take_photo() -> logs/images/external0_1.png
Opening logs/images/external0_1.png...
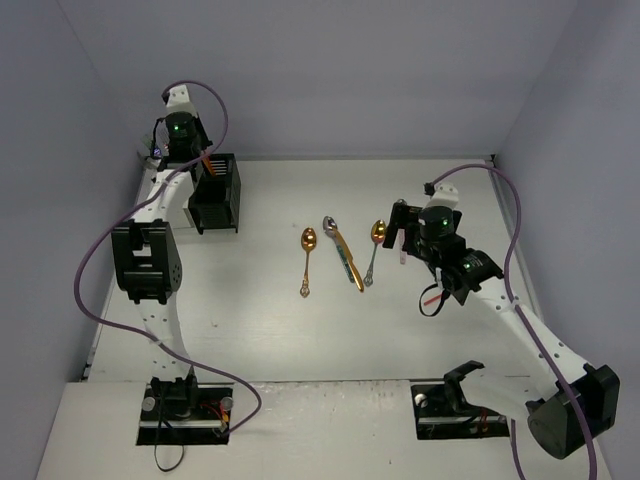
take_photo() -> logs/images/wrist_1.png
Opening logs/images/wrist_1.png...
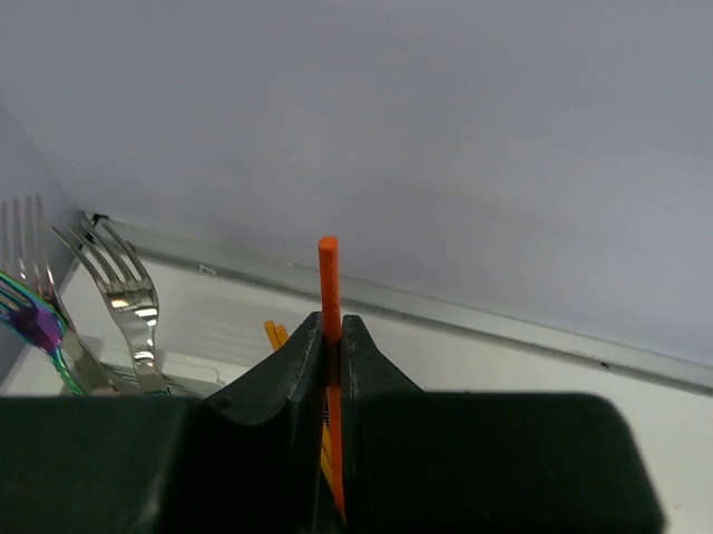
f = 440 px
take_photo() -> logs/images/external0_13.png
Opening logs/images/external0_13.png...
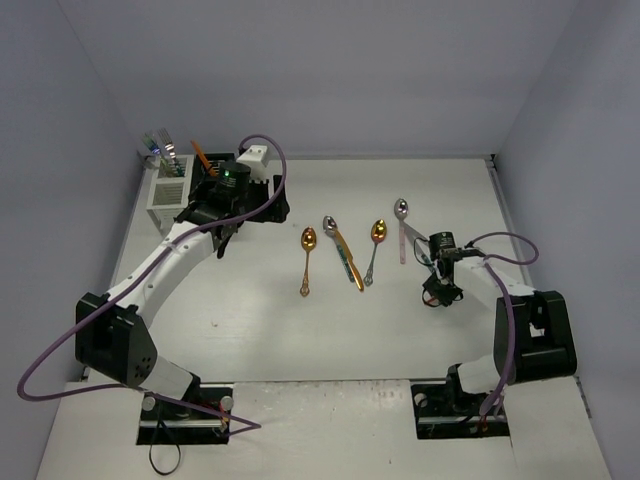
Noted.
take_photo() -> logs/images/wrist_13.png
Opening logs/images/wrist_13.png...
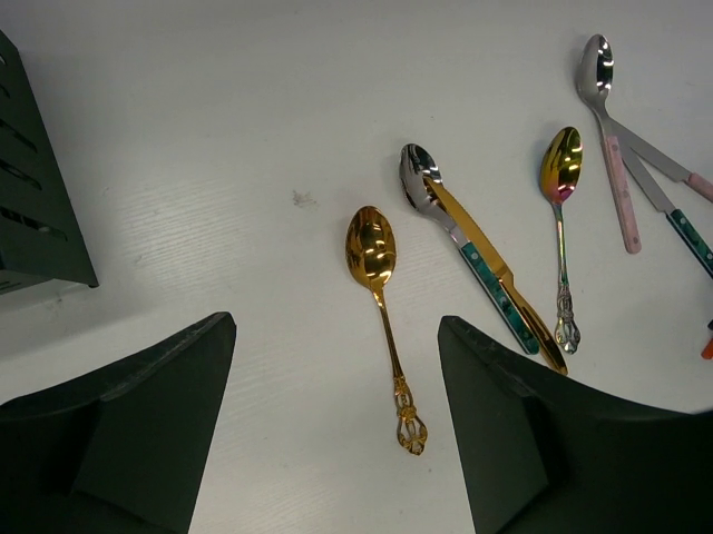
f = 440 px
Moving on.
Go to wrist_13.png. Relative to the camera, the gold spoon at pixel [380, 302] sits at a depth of 0.359 m.
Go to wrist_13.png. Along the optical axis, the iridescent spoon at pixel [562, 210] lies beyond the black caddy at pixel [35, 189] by 0.144 m.
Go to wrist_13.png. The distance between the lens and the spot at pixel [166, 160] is 0.336 m.
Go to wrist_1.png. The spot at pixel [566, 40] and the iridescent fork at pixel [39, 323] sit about 0.259 m from each other.
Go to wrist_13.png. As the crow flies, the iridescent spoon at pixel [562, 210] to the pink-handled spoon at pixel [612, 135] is 0.096 m.
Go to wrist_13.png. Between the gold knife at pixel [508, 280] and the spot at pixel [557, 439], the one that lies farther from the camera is the gold knife at pixel [508, 280].
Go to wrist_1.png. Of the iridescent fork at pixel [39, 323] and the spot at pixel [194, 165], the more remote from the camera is the spot at pixel [194, 165].
